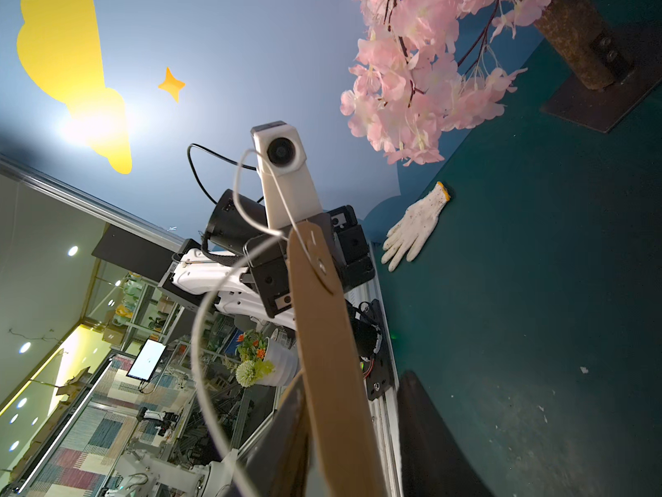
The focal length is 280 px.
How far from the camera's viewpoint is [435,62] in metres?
0.238

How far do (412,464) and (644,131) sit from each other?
18.37 inches

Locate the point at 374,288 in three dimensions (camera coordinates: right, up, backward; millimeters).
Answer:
(117, -96, -729)

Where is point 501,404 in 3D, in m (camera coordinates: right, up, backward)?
(0.210, -0.177, -0.337)

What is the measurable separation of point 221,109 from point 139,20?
0.204 metres

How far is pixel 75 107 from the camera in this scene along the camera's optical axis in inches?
26.34

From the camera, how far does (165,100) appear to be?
658 mm

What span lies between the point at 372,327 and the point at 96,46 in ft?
2.643

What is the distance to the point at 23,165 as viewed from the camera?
747 millimetres

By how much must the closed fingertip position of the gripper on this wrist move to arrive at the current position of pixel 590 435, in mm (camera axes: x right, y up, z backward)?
(238, -119, -158)

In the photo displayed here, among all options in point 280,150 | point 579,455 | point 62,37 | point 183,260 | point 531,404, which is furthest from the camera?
point 62,37

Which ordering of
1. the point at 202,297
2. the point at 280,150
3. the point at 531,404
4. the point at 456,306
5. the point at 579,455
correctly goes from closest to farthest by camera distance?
the point at 280,150 < the point at 579,455 < the point at 531,404 < the point at 456,306 < the point at 202,297

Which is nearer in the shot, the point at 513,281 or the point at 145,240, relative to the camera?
the point at 513,281

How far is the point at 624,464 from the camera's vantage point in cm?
23.0

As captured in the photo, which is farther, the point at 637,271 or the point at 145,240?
the point at 145,240

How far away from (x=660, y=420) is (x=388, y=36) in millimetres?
381

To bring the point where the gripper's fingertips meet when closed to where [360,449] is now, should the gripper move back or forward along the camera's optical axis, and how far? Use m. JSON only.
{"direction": "back", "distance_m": 0.022}

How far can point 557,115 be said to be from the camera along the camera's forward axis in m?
0.426

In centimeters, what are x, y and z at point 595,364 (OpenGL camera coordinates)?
(26.8, -10.9, -27.0)

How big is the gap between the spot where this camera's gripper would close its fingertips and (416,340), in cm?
45.5

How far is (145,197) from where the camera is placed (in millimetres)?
791

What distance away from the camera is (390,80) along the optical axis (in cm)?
24.2

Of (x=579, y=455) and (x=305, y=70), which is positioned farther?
(x=305, y=70)

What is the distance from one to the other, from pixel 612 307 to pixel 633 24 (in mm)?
413

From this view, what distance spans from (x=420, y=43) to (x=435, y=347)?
0.412 meters

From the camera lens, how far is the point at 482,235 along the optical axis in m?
0.470

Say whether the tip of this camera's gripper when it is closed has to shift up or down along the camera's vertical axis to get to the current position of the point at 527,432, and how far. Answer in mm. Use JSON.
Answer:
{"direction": "down", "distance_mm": 142}
